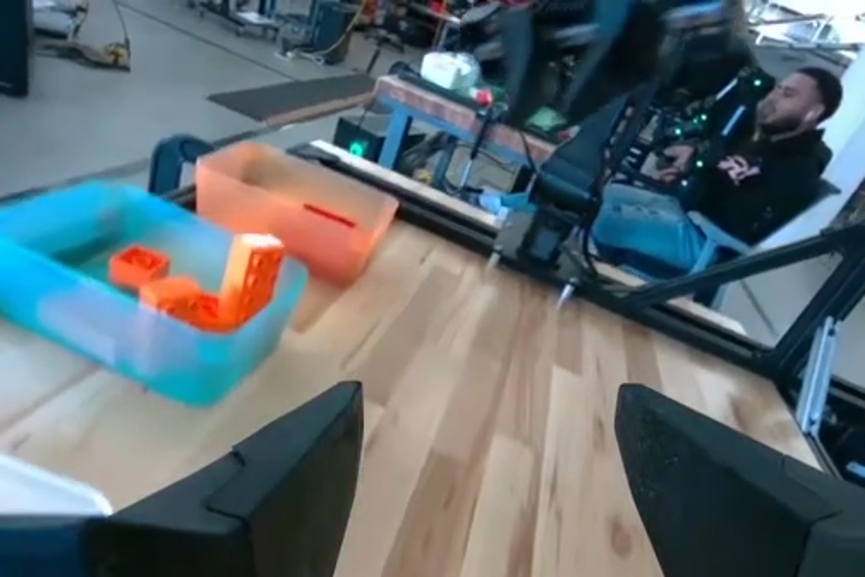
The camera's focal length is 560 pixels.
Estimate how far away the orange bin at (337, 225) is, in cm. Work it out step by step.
Real size ~ 18.5 cm
Edges: (195, 167), (375, 245)
Apparent size = sqrt((375 - 195)**2 + (245 - 167)**2) = 196 px
Distance from the camera = focal length * real size / apparent size = 560 * 18.5 / 196 = 52.9 cm
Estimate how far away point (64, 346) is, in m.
0.366
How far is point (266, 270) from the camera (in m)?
0.401
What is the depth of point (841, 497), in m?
0.065
